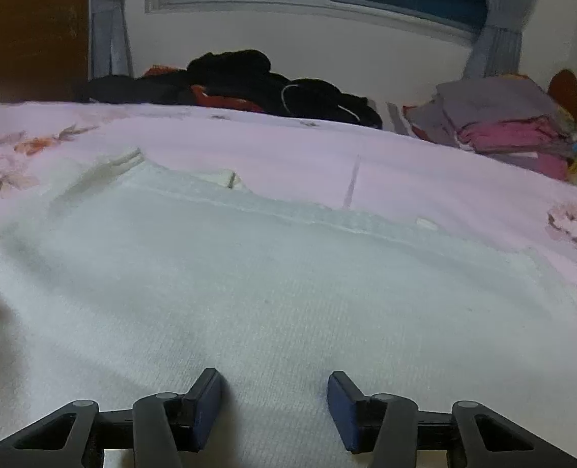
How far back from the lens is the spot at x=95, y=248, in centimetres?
20.8 centimetres
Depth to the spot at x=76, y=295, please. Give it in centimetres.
17.5 centimetres
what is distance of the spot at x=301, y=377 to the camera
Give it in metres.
0.153 metres
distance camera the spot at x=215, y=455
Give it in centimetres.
11.2 centimetres
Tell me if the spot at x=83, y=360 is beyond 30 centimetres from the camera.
no
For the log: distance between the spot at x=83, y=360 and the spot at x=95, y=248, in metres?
0.081 metres
